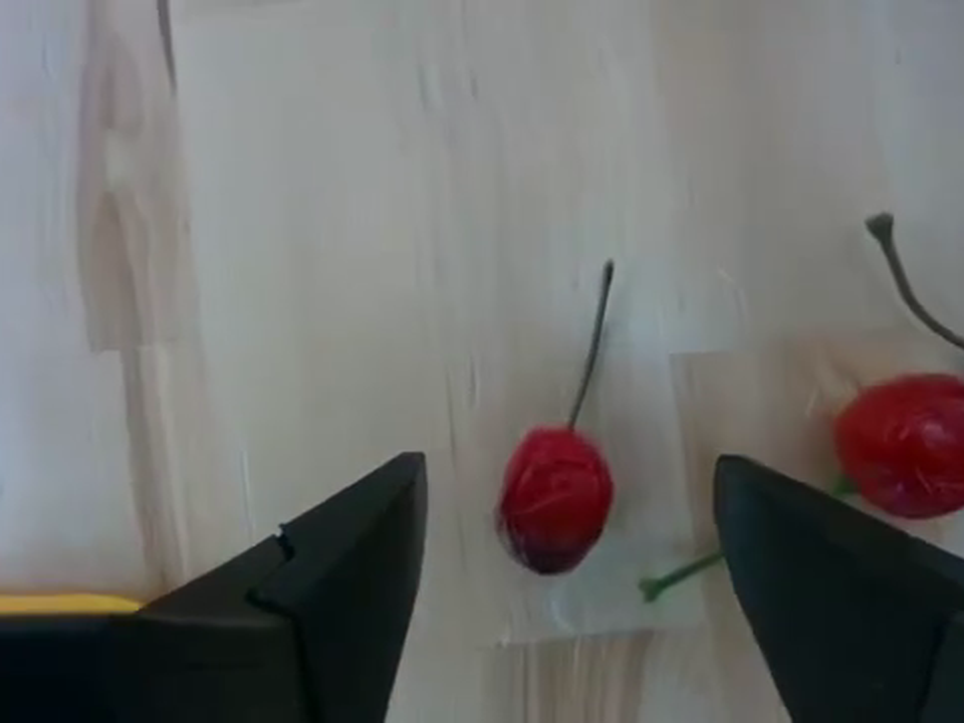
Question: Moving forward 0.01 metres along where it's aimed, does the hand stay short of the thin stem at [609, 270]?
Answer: yes

